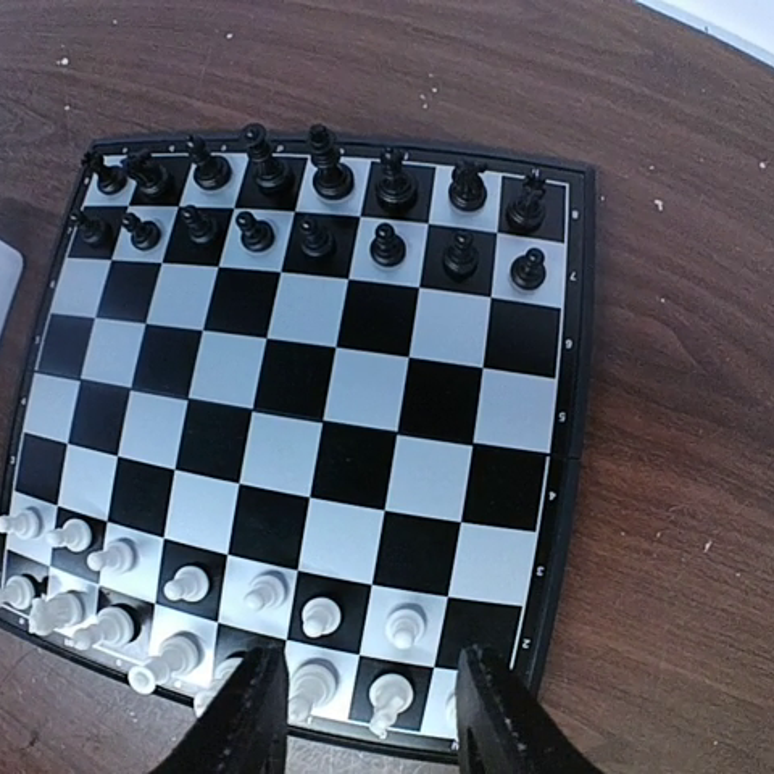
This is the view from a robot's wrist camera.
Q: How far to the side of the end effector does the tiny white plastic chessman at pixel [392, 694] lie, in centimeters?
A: 1.0 cm right
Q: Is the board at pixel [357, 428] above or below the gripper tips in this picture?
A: above
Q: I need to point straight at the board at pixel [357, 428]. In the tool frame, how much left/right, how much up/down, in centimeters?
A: 0.4 cm left, 2.1 cm down
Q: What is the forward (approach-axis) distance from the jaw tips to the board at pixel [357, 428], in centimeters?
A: 13.8 cm
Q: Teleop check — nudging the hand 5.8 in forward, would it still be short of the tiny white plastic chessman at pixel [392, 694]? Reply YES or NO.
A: NO
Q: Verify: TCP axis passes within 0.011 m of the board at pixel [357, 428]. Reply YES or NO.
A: NO
